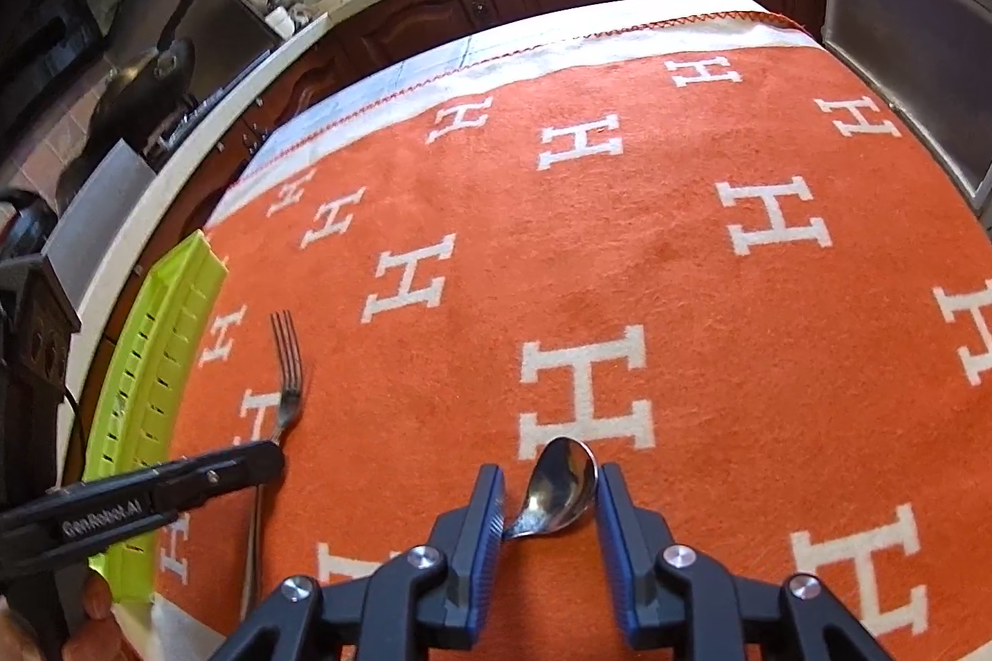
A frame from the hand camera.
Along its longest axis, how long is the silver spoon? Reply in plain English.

Roughly 33 millimeters.

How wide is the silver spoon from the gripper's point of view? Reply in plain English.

20 millimeters or so.

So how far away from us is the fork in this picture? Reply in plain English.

About 196 millimeters from the camera.

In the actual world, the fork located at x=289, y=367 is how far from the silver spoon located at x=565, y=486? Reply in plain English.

My estimate is 163 millimeters.

